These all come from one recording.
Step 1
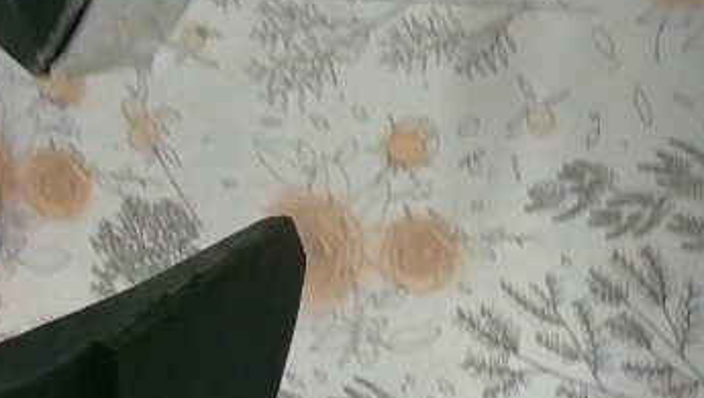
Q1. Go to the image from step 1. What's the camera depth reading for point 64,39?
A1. 11.9 inches.

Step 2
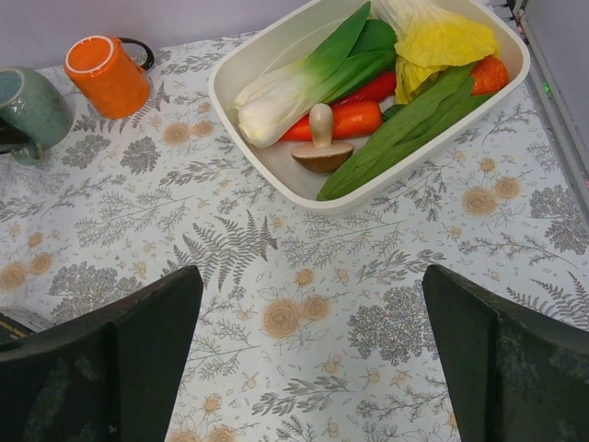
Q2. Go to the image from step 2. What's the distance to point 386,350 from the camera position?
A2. 17.0 inches.

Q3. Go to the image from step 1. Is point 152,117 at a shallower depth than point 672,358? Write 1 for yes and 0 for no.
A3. 0

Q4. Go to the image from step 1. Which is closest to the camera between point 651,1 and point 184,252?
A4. Point 651,1.

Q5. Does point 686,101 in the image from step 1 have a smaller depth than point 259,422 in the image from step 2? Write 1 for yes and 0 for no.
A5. 1

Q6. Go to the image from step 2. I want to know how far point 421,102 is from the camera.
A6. 18.5 inches.

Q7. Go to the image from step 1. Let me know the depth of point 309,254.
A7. 13.2 inches.

